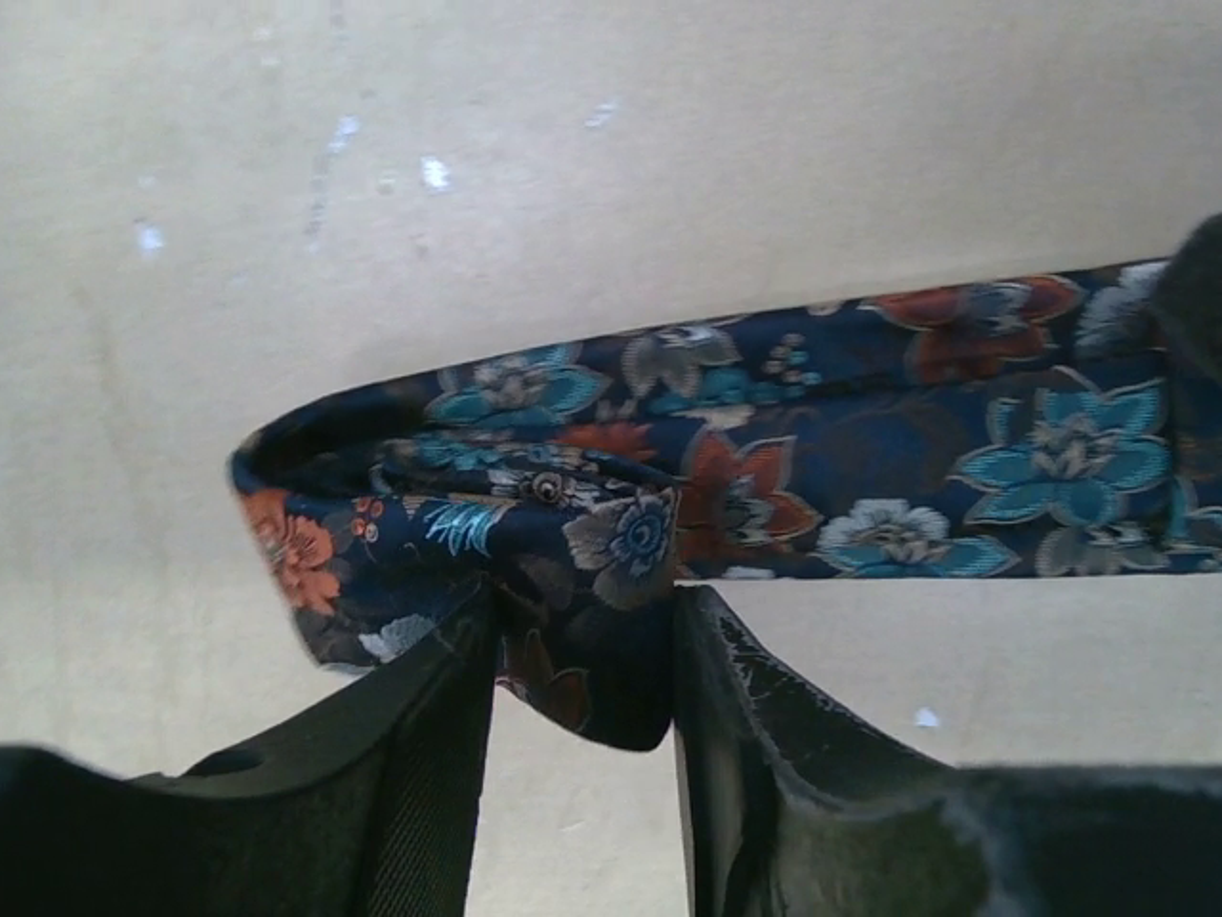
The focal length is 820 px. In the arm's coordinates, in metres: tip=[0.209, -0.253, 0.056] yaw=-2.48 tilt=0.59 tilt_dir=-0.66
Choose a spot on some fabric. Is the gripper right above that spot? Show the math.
Fabric: at (970, 430)
Spot straight below the gripper: (599, 605)
Error right in the image ≈ 0.066 m
Error up in the image ≈ 0.030 m
Image right, in the arm's axes = (cos(yaw), sin(yaw)) = (cos(-2.48), sin(-2.48)) = (-0.789, -0.614)
Image up, in the arm's axes = (-sin(yaw), cos(yaw)) = (0.614, -0.789)
Move = error right * image right + error up * image up = 0.066 * (-0.789, -0.614) + 0.030 * (0.614, -0.789) = (-0.034, -0.064) m
Target = tip + move = (0.209, -0.253) + (-0.034, -0.064) = (0.175, -0.317) m
Distance to move = sqrt((-0.034)^2 + (-0.064)^2) = 0.072 m
Lined up (within 0.02 m)? 0.072 >= 0.02, so no
